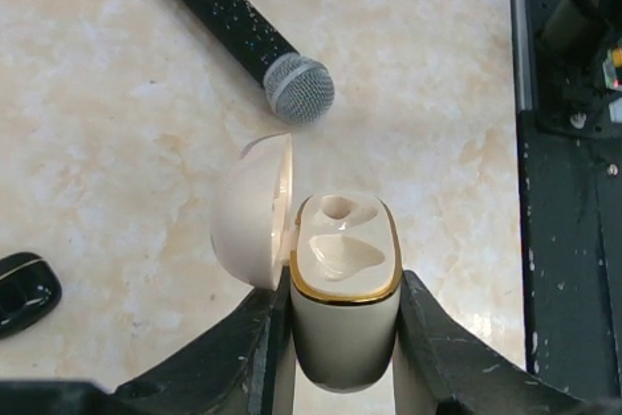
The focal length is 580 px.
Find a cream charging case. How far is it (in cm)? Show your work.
Location: (338, 243)
Edges: (242, 155), (392, 351)
Size in pixels = √((392 − 242)² + (351 − 155)²) = 247 px
Real size ≈ 4.9 cm
Distance = focal length × real size ÷ size in pixels = 580 × 4.9 ÷ 247 = 11.5 cm
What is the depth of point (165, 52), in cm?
46.2
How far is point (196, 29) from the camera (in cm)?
47.9
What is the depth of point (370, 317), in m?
0.108
